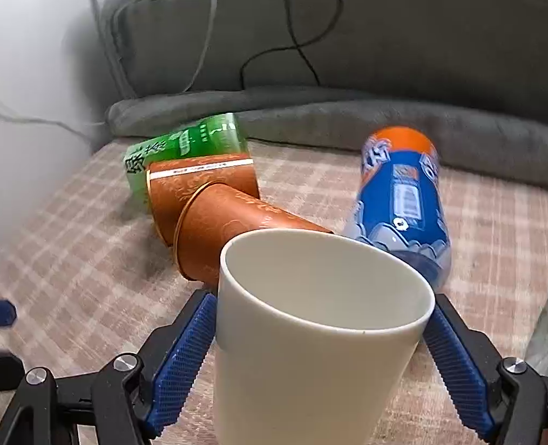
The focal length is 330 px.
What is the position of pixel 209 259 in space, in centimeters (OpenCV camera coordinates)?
(-3.9, 2.2, 19.5)

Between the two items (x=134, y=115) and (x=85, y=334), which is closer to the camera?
(x=85, y=334)

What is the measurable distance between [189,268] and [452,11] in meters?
0.308

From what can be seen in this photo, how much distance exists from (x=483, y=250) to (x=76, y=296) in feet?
1.100

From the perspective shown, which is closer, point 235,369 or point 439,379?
point 235,369

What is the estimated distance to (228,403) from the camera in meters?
0.104

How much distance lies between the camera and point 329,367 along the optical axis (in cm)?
7.9

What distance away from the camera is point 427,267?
15.7 cm

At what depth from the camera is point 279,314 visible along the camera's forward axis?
0.079 m

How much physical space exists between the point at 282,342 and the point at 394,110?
10.99 inches

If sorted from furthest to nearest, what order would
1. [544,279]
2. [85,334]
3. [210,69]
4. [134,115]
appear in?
1. [134,115]
2. [210,69]
3. [85,334]
4. [544,279]

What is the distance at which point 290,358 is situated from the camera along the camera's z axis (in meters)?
0.081

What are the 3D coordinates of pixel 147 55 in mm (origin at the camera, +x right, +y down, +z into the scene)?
(-200, -249, 437)

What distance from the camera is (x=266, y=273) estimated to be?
130mm

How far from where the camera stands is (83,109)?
483 mm

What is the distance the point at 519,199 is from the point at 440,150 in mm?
89

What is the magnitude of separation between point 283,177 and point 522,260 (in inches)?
9.00

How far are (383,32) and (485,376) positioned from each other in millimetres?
313

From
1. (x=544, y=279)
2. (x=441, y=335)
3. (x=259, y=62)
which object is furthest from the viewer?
(x=259, y=62)

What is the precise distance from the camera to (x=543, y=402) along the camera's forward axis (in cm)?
4.8

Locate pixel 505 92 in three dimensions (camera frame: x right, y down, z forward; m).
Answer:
(0.221, -0.127, 0.247)

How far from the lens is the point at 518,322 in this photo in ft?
0.535

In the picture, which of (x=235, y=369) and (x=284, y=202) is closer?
(x=235, y=369)
